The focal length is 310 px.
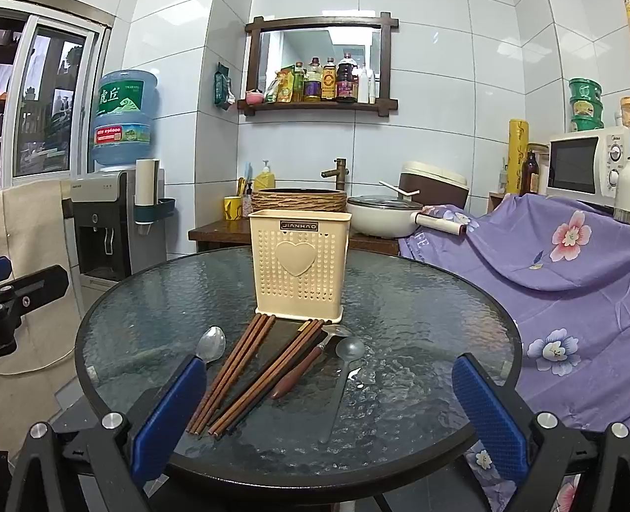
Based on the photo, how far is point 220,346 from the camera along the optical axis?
1.133 ft

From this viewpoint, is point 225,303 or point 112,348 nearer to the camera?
point 112,348

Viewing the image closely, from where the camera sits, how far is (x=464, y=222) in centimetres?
91.5

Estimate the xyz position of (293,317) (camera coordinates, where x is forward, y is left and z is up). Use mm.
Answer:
(451, 33, -91)

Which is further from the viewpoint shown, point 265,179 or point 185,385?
point 265,179

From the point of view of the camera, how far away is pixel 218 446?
21.2 cm

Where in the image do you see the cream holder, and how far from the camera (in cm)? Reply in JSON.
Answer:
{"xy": [299, 265], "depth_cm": 42.6}

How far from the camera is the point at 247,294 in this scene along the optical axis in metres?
0.54

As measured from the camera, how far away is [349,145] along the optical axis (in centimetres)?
137.7

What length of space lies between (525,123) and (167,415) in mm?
1499

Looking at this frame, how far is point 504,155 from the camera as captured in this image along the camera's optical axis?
4.071ft

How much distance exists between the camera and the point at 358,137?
1360 mm

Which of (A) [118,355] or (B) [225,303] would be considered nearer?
(A) [118,355]

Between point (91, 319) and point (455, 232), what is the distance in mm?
958

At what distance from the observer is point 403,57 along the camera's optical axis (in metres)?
1.21

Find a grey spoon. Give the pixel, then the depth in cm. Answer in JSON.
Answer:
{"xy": [345, 374], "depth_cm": 32.6}

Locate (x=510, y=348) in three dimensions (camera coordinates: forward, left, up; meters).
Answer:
(0.355, -0.279, -0.131)

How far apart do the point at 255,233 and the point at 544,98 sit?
4.643 ft

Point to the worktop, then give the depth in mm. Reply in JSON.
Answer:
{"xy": [427, 284], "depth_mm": 624}

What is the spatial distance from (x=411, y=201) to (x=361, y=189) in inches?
15.49
